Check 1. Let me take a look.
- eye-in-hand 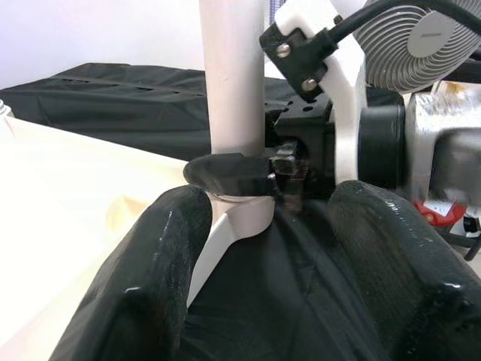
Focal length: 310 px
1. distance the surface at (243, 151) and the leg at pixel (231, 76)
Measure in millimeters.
49
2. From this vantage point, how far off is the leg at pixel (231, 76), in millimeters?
183
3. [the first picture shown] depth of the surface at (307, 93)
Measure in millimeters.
147
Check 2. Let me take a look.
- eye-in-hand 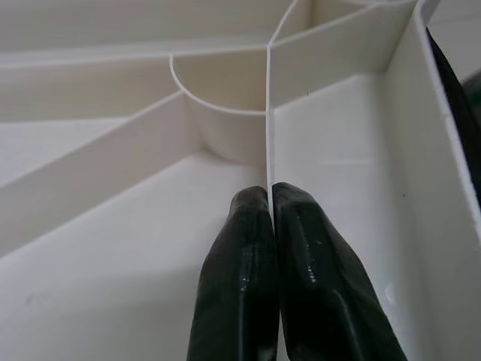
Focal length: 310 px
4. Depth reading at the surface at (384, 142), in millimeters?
126
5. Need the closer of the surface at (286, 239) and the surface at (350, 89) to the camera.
surface at (286, 239)
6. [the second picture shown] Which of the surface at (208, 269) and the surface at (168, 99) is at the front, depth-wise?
surface at (208, 269)
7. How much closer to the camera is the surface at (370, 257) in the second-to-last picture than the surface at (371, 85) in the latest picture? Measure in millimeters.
63
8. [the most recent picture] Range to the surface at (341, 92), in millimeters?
140
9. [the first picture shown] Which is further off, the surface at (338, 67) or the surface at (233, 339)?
surface at (233, 339)
